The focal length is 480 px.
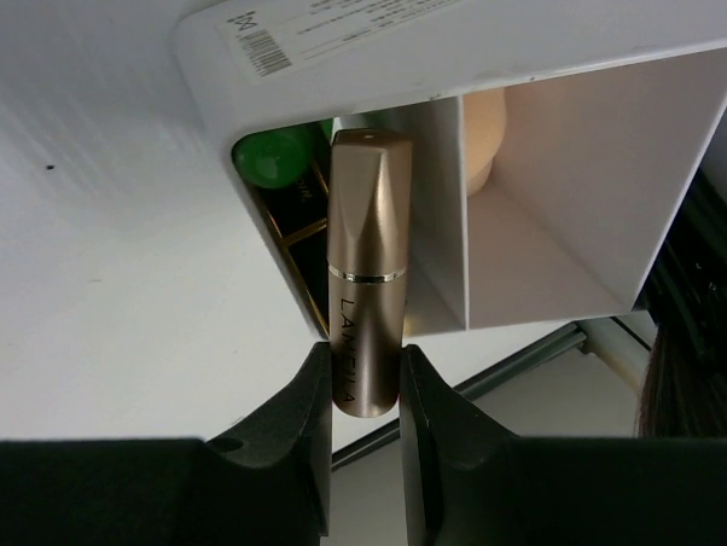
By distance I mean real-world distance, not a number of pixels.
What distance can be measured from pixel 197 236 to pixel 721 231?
187 millimetres

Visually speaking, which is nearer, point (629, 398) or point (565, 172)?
point (565, 172)

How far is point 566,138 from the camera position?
0.481ft

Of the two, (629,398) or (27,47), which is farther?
(629,398)

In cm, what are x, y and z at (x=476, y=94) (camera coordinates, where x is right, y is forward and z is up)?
(3.1, 12.9, 4.8)

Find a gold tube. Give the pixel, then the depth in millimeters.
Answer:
(367, 263), 114 millimeters

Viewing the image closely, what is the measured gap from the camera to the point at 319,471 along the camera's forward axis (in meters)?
0.090

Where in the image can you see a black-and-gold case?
(297,245)

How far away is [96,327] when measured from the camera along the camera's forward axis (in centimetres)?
20.8

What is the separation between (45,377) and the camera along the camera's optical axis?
0.705 ft

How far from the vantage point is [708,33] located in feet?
0.289

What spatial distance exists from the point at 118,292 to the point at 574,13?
19.0 centimetres

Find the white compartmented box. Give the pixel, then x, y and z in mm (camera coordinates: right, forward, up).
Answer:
[524, 52], at (33, 95, 45)

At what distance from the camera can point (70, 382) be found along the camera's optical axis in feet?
0.732

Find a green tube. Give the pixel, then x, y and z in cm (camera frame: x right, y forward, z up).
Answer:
(277,161), at (-2.0, 10.9, 2.5)

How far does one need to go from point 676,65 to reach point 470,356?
1.054 feet

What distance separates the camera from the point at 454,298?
0.155 m

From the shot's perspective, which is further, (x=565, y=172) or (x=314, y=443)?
(x=565, y=172)

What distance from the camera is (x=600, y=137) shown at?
13.3 centimetres

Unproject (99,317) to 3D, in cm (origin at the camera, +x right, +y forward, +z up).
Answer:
(-11.3, 20.5, -1.9)

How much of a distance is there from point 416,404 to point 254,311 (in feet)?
0.544
